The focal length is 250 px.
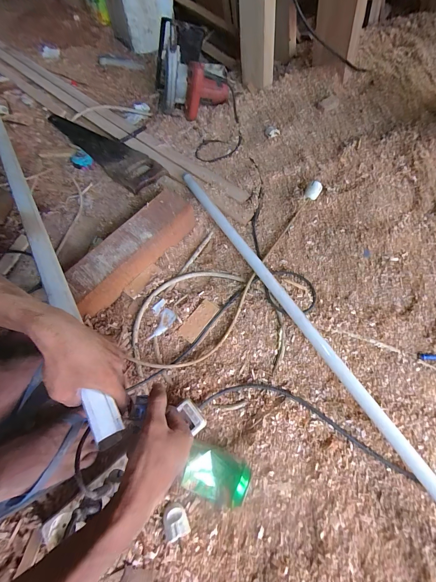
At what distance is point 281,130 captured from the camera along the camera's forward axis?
0.776 meters

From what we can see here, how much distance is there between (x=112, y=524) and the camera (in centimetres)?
23.3

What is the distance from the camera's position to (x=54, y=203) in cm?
76.1

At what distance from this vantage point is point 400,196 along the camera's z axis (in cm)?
62.9

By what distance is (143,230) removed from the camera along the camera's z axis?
581 mm

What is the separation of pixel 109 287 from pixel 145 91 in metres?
1.040

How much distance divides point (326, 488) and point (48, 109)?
1.523 m

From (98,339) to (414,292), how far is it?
0.600 meters

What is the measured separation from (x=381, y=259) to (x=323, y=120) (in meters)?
0.503

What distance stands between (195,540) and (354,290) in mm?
527

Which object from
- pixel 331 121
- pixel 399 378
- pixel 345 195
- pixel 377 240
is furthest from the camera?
pixel 331 121

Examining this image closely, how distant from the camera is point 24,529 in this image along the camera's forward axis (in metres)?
0.398

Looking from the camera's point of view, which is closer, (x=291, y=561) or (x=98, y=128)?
(x=291, y=561)

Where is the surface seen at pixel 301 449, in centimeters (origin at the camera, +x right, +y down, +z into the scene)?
(14.6, 27.5, 44.2)

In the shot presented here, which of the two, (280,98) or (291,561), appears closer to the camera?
(291,561)

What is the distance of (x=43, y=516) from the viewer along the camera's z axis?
1.331 feet

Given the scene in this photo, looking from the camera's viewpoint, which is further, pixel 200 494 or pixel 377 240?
pixel 377 240

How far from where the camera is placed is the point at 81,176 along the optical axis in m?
0.827

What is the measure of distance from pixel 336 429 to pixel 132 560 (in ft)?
1.240

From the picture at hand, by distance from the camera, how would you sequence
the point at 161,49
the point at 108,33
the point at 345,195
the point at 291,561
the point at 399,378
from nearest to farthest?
1. the point at 291,561
2. the point at 399,378
3. the point at 345,195
4. the point at 161,49
5. the point at 108,33

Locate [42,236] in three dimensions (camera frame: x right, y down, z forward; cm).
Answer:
(-34.4, -10.6, 50.0)

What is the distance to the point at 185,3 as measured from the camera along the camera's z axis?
123.7 centimetres

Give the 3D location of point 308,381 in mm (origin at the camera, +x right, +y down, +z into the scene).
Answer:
(174, 174, 488)
